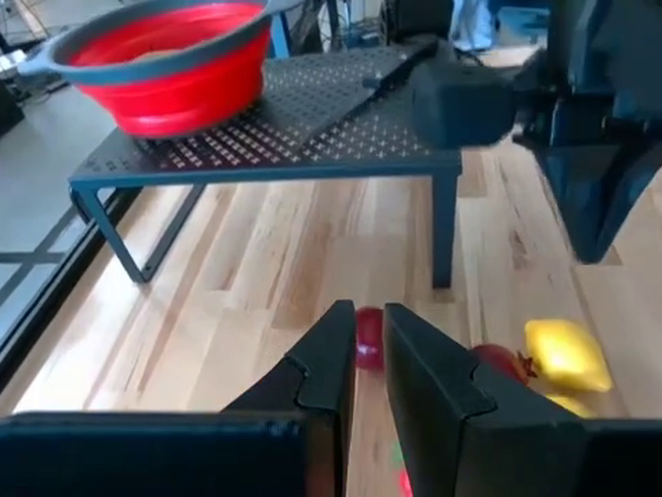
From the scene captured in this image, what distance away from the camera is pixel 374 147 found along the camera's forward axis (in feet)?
1.075

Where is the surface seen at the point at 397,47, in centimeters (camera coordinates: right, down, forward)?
(6.6, -19.7, 43.9)

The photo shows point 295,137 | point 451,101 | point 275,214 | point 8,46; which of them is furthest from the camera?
point 8,46

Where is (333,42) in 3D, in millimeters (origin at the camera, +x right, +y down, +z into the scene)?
(11, -1159, 2512)

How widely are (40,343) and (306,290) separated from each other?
26.3 cm

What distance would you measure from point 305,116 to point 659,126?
0.822 ft

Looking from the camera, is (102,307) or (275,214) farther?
(275,214)

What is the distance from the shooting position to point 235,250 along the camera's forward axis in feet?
1.571

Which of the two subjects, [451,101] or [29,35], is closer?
[451,101]

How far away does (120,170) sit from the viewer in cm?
36.5

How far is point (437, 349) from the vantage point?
79 millimetres

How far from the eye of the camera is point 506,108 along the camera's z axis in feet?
0.650

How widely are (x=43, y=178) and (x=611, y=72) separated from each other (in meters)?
2.803

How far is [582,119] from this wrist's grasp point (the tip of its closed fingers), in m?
0.163

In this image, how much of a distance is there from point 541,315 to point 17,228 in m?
2.405

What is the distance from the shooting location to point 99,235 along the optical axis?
524mm

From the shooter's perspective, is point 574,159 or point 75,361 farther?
point 75,361

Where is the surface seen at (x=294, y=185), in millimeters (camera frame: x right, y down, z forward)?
(-45, -77, 548)

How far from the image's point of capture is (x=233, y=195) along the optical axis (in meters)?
0.554

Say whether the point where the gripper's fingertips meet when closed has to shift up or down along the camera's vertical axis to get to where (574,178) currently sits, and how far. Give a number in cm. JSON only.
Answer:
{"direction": "up", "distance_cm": 5.5}

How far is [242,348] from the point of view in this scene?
1.257 feet

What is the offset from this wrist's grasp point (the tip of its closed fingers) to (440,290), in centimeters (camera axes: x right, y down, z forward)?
(8.7, 1.7, 28.6)

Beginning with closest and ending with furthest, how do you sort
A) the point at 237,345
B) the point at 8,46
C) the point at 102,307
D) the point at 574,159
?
the point at 574,159, the point at 237,345, the point at 102,307, the point at 8,46

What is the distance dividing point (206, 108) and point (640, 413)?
0.383 meters

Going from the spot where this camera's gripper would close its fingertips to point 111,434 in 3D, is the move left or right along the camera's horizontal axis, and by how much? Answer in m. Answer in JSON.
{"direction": "left", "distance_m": 0.027}

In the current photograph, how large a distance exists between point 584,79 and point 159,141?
32.5 cm

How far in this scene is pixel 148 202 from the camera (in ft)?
1.886
